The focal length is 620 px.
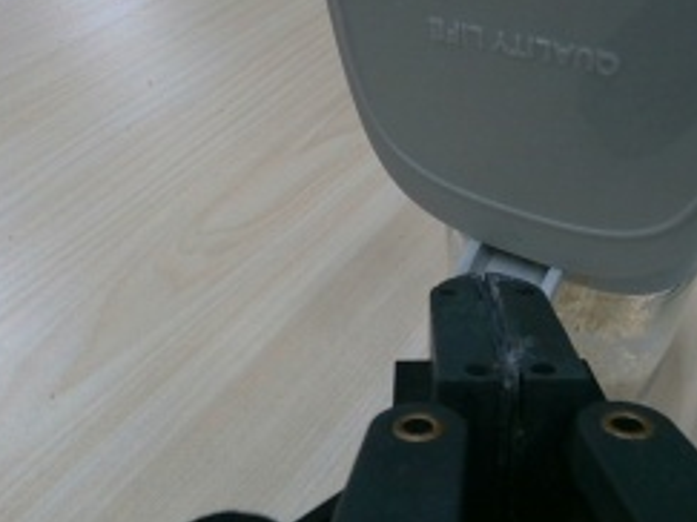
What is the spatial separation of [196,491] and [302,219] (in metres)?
0.13

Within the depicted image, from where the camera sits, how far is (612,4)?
8.5 cm

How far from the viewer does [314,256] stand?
272 millimetres

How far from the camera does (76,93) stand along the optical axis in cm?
39.7

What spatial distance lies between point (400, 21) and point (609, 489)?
84 mm

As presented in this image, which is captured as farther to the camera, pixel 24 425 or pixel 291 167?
pixel 291 167

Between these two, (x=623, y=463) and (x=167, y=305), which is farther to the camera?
(x=167, y=305)

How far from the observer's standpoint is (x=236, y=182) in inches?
12.38

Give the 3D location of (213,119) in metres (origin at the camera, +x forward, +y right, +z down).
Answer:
(0.356, -0.072, -0.077)

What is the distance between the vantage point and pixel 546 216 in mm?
119

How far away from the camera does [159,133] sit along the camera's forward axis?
0.35m

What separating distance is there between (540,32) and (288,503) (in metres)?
0.16

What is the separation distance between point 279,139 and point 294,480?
0.19 metres

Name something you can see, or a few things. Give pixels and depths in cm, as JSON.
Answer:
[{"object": "grey flip lid", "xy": [572, 96], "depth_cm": 9.8}]

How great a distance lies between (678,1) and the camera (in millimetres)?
79

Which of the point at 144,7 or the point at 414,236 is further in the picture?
the point at 144,7

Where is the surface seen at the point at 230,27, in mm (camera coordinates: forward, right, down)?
(432, -76, -155)

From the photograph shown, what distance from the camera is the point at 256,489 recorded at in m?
0.20
